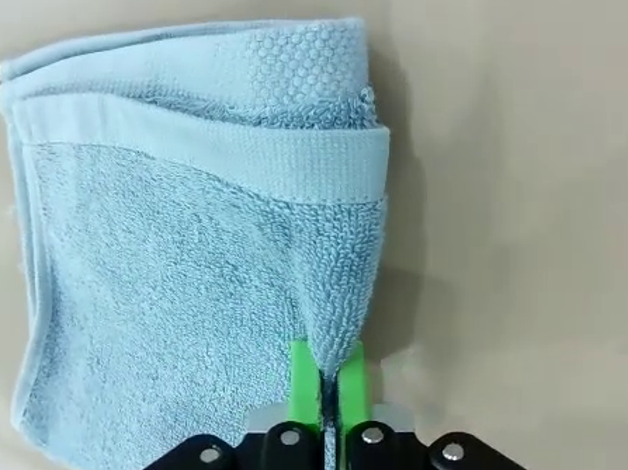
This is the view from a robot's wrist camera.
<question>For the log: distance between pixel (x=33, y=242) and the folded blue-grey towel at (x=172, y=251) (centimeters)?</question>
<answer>7.9</answer>
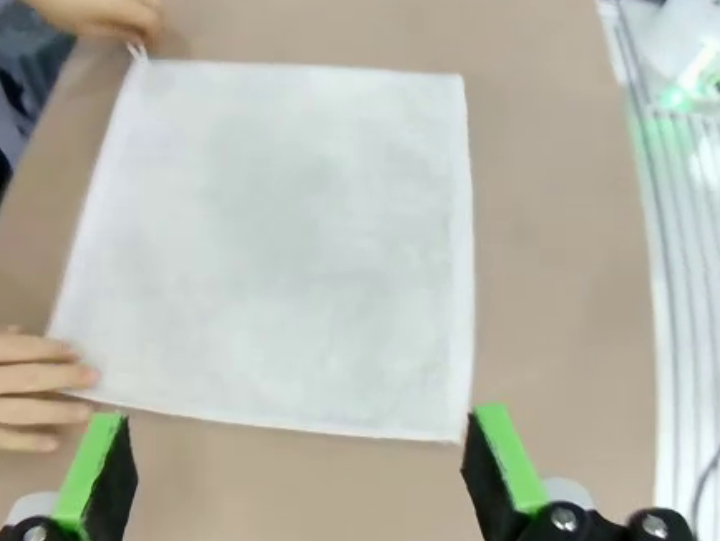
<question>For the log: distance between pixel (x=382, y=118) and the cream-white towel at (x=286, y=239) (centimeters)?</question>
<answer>15.6</answer>
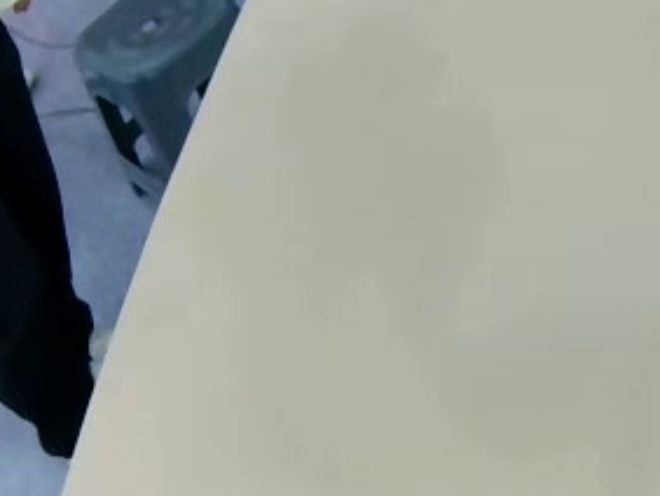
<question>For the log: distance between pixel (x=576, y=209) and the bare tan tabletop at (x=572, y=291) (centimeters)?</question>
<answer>6.2</answer>
